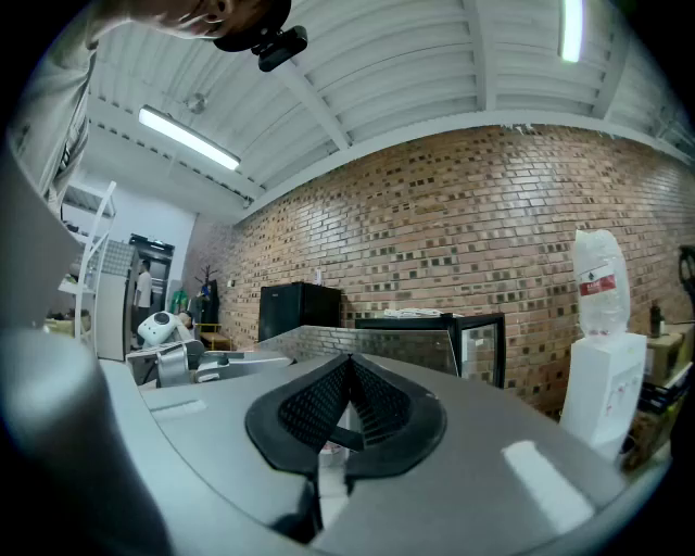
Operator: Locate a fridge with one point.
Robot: (479, 350)
